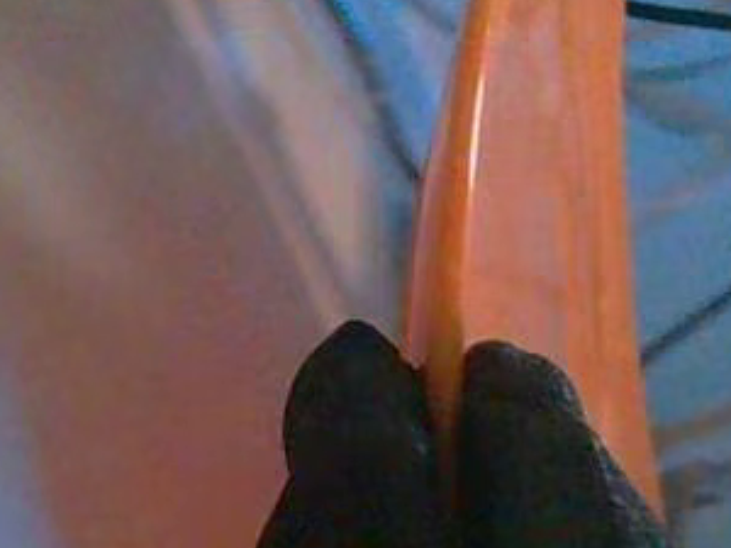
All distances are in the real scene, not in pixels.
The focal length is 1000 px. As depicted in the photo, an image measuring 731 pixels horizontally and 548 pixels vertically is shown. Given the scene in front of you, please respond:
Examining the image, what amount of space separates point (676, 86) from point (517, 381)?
1.430ft

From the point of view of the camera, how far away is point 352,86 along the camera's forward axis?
16.46 inches

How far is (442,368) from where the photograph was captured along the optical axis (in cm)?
8.8

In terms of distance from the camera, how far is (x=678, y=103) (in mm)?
489

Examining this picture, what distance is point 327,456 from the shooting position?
7.2 centimetres

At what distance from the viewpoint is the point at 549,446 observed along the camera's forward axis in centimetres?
7.4

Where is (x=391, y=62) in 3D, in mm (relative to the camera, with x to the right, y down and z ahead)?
(12, -100, 477)

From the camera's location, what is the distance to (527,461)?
0.240 feet

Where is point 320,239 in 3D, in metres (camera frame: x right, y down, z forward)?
(-0.015, -0.010, 0.319)

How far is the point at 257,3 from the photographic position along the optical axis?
1.127 ft

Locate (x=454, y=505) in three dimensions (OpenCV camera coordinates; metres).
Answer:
(0.007, 0.018, 0.078)

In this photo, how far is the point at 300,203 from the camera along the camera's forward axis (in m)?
0.314

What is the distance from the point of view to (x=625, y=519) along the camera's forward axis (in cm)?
6.8
